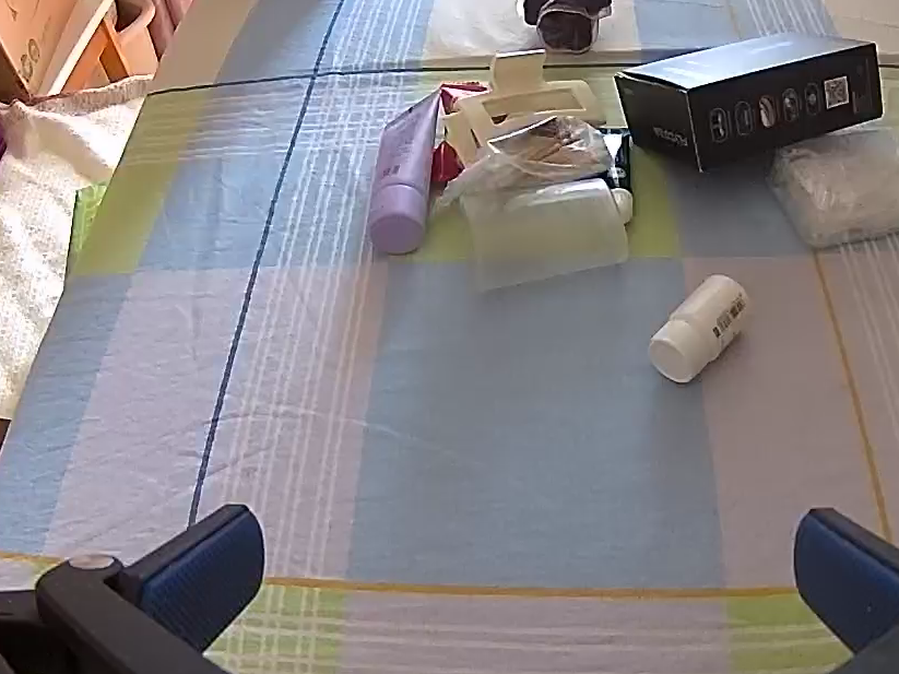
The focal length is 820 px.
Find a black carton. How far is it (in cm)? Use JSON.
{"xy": [752, 101], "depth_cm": 38.5}
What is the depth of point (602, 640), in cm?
28.0
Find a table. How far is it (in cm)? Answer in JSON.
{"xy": [546, 452], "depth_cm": 33.1}
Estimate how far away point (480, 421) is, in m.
0.343
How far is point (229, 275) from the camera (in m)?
0.402
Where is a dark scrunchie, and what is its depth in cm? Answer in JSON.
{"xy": [566, 3], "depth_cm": 47.9}
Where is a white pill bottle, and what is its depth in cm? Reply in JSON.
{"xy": [697, 327], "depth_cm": 33.8}
